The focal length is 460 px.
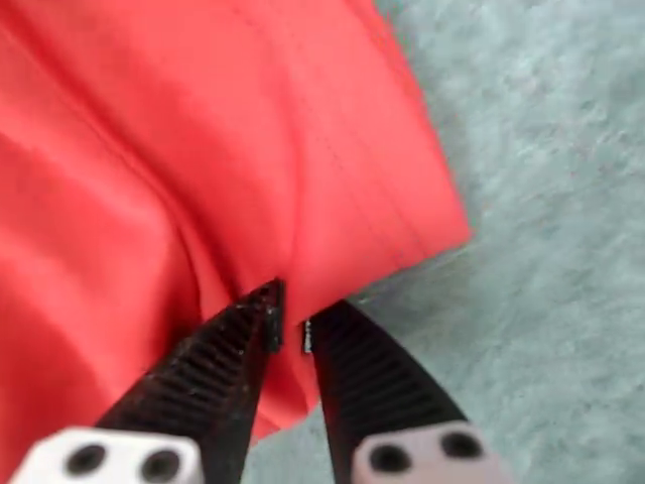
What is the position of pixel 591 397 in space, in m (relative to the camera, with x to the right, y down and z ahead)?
(0.076, 0.045, 0.128)

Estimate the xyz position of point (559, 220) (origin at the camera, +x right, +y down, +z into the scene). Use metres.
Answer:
(0.054, -0.003, 0.103)

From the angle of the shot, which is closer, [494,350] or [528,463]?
[494,350]

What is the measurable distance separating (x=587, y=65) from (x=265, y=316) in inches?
3.50

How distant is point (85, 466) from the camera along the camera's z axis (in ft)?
0.24

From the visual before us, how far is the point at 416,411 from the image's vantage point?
0.280ft

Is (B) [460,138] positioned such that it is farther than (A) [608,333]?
No

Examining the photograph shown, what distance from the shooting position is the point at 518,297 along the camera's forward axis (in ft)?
0.37

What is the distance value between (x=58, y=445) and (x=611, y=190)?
0.384ft

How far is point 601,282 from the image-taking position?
0.11 metres

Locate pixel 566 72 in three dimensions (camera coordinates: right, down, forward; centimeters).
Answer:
(4.9, -3.2, 9.0)

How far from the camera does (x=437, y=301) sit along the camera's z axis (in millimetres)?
115

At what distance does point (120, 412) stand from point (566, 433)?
12.3 centimetres

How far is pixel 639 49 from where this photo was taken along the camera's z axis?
8.6 cm

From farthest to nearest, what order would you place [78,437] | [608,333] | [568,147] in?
[608,333]
[568,147]
[78,437]

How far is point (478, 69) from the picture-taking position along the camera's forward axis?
0.09m

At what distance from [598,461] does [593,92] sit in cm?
11.4

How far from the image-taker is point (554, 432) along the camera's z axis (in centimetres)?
13.5

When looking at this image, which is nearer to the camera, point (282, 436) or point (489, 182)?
point (489, 182)

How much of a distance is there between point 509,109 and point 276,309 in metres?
0.07

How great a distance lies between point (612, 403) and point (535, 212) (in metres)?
0.07

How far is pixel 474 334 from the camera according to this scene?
0.12 meters

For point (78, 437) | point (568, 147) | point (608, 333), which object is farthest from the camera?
point (608, 333)
